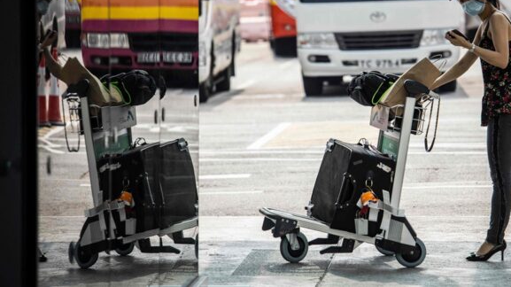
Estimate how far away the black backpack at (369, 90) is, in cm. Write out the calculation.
Edges: (347, 86), (391, 86)
True size ≈ 25.0 cm
Apparent size = 391 - 347 = 44 px
Focal length ≈ 2780 px
Distance = focal length × true size / apparent size = 2780 × 25.0 / 44 = 1579.5 cm
